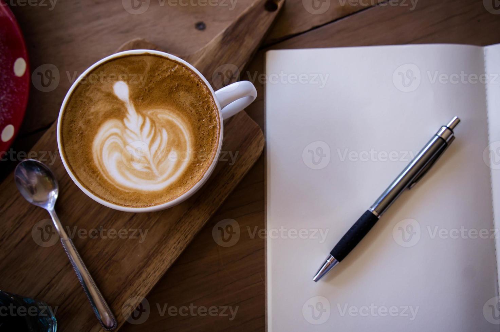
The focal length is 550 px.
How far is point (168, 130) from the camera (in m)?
0.319
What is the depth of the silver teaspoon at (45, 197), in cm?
34.6
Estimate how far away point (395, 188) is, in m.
0.356
